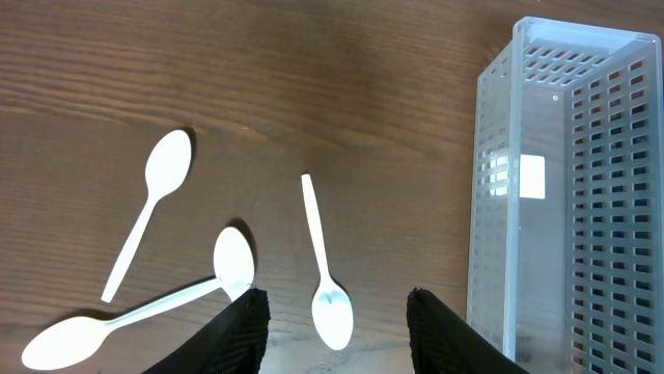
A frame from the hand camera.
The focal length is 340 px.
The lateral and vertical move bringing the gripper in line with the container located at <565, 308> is 0.236 meters to the right and 0.186 meters down.
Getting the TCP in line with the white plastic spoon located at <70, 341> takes 0.234 meters to the left and 0.180 meters down.
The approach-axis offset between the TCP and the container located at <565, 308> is 0.181 meters.
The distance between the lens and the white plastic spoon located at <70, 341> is 0.296 meters.
